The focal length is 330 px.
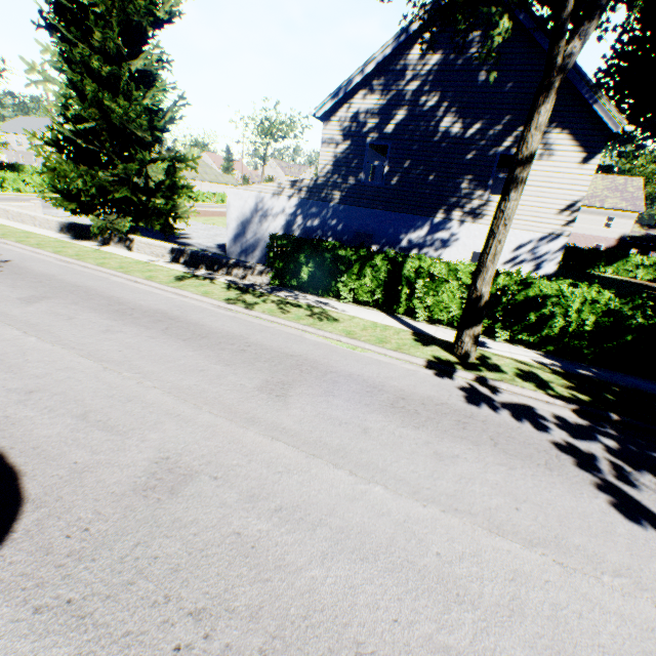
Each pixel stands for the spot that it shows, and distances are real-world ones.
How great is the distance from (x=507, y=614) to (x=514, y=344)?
8.66 meters

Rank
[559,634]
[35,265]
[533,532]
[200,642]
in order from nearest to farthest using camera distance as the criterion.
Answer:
[200,642] → [559,634] → [533,532] → [35,265]

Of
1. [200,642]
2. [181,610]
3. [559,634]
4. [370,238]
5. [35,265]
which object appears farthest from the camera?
[370,238]

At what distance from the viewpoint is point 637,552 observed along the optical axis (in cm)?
425

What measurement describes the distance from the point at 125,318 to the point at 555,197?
1450 cm

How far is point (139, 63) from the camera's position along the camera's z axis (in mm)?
13695

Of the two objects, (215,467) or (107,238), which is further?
(107,238)

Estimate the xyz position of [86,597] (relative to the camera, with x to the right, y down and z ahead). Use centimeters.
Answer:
(-227, 253, 308)

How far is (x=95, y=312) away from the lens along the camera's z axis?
9039mm

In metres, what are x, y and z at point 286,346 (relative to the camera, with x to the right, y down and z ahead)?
(-1.08, 0.50, 8.57)

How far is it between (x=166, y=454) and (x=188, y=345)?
11.8ft

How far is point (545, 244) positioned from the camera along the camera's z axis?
478 inches

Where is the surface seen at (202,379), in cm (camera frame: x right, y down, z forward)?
(-255, 105, 665)

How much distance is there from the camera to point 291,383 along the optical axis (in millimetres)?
6938

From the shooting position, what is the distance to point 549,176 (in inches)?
454

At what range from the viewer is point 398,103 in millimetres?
12688

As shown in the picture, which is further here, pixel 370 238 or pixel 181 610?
pixel 370 238

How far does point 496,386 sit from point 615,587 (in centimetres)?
453

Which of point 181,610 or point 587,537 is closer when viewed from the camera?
point 181,610

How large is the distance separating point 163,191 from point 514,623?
19.2m

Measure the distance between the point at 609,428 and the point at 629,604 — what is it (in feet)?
14.1

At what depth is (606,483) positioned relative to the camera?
5.38 m

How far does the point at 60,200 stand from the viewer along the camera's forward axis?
14516mm
